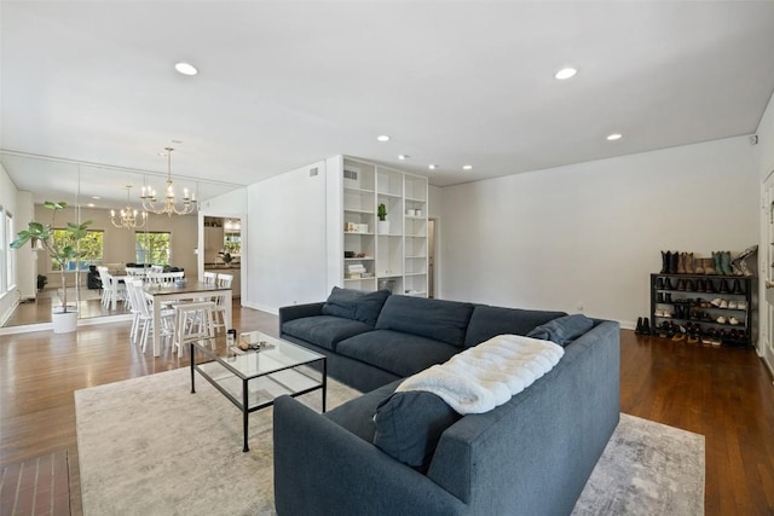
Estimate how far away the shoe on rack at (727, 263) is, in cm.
448.0
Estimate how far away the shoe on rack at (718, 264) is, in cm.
455.1
